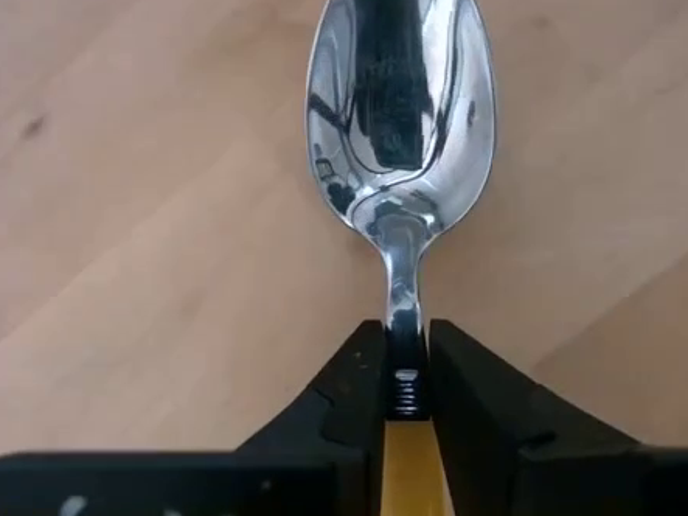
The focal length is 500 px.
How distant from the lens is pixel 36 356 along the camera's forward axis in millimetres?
143

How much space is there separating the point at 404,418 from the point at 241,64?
9.6 centimetres

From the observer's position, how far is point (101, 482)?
0.119 feet

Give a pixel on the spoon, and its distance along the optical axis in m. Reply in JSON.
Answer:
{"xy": [401, 104], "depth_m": 0.106}

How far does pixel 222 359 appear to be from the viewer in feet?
0.446

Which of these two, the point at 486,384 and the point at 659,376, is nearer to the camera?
the point at 486,384

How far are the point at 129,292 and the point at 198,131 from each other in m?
0.048

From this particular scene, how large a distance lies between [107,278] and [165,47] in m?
0.064

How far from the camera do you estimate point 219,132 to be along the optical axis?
0.133 meters

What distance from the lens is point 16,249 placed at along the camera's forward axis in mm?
143

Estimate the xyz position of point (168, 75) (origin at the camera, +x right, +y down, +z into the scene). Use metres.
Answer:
(-0.046, -0.048, 0.134)

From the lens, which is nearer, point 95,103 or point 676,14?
point 676,14

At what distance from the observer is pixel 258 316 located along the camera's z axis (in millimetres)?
134

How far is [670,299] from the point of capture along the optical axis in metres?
0.120

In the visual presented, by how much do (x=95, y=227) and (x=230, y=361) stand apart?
5.2 centimetres

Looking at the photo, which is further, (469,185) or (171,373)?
(171,373)

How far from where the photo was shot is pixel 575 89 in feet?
0.396

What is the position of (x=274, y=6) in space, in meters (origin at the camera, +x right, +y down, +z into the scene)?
(-0.018, -0.064, 0.129)
